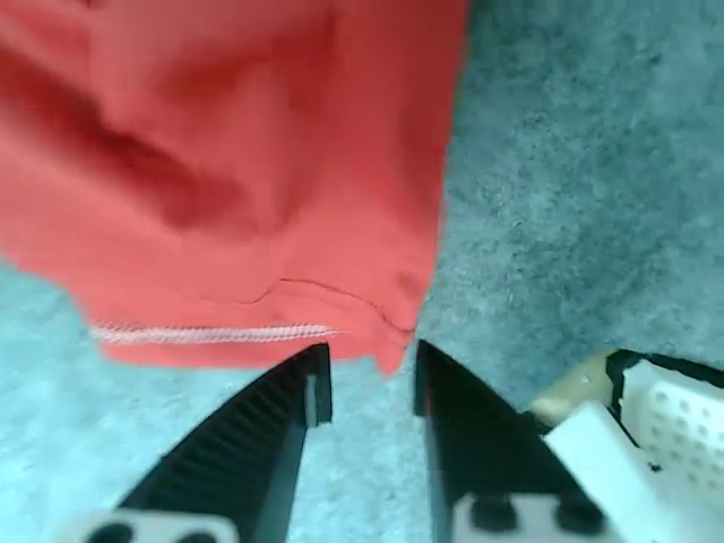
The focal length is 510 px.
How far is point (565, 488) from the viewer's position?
0.270 ft

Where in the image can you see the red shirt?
(250, 192)

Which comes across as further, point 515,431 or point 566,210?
point 566,210

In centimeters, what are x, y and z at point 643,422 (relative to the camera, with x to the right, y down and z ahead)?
(11.3, 6.0, 20.4)

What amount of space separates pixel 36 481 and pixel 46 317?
84 millimetres

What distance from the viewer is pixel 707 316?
204 millimetres

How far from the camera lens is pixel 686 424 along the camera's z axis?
0.668 ft

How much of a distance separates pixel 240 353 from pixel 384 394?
0.06m

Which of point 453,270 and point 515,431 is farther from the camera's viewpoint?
point 453,270

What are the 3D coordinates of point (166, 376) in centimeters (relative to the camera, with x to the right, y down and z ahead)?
(-7.7, 4.1, 20.4)

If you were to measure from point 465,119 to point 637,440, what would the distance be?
0.482 ft

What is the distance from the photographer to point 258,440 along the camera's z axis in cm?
9.7

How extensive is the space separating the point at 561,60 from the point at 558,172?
0.04 m

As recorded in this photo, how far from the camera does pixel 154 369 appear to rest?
20.3 centimetres

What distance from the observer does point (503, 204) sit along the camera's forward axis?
18.2cm

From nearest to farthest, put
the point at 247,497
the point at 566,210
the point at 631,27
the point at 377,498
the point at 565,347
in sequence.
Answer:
the point at 247,497, the point at 631,27, the point at 566,210, the point at 565,347, the point at 377,498

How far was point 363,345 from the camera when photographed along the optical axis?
19.3cm

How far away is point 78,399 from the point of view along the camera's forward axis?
207mm
